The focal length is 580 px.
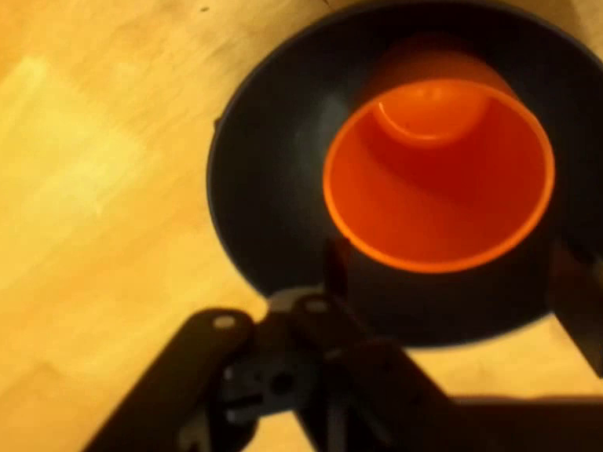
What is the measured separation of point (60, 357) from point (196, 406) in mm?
376

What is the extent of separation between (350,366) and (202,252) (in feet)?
0.862

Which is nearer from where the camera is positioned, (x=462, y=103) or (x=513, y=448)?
(x=513, y=448)

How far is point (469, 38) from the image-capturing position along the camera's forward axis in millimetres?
215

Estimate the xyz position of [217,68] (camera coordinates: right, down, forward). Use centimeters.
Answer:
(-3.9, -7.4, 27.3)

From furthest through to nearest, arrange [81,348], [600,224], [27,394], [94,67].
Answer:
[27,394], [81,348], [94,67], [600,224]

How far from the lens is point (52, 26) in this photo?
0.887 feet

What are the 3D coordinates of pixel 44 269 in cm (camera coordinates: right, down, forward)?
(-15.8, 2.7, 37.4)

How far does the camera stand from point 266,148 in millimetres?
271

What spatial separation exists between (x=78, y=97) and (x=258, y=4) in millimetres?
105

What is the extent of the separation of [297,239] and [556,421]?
219 mm

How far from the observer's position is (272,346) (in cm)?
11.8

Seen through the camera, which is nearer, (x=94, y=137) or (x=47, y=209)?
(x=94, y=137)

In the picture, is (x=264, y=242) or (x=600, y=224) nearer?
(x=600, y=224)

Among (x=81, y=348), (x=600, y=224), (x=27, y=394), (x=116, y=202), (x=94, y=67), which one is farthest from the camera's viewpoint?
(x=27, y=394)

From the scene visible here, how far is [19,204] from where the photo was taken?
0.342 m

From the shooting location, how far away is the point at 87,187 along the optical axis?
328mm

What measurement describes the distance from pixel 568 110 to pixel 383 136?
0.259 feet

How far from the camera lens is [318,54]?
235mm

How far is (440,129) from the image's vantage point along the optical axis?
25.8 centimetres

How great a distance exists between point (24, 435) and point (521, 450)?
0.518 meters

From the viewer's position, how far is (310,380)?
119mm

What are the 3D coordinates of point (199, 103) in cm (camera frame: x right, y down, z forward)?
(-4.9, -6.0, 28.6)
